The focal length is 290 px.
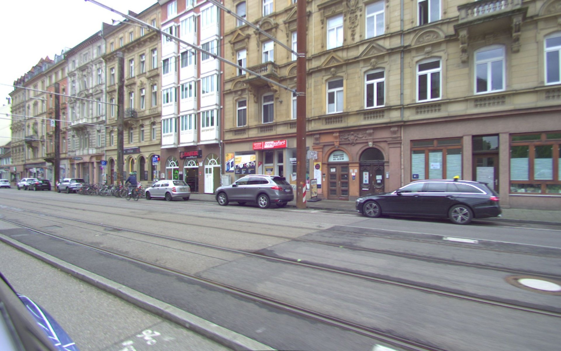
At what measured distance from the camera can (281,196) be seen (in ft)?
48.6

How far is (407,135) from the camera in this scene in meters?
15.5

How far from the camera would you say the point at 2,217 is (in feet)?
37.1

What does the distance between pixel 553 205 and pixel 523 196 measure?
1014 millimetres

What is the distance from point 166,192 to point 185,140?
699cm

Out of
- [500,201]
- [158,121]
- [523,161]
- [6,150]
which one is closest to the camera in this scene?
[500,201]

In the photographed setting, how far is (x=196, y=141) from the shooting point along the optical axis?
25490 millimetres

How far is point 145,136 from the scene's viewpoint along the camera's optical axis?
30466 mm

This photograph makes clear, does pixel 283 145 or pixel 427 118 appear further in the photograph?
pixel 283 145

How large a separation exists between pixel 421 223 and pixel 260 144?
13334 mm

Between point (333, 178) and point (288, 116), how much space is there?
206 inches

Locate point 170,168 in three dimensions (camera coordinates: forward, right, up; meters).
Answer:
(28.13, -10.20, 0.58)

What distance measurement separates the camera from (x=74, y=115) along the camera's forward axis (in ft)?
138

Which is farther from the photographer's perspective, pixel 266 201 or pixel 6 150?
pixel 6 150

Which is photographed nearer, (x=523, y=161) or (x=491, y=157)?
(x=523, y=161)

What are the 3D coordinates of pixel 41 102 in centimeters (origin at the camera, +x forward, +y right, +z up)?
(4977, -4013, 1190)

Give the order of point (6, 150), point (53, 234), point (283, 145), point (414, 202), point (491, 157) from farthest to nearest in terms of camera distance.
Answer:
point (6, 150) → point (283, 145) → point (491, 157) → point (414, 202) → point (53, 234)

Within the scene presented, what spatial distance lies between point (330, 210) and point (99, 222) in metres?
10.1

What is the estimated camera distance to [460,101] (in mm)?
14126

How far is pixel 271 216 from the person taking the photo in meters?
11.5

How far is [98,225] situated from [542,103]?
17.7 m

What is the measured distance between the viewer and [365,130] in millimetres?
16643

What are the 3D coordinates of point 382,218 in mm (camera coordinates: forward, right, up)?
(11260, 4096, -1643)
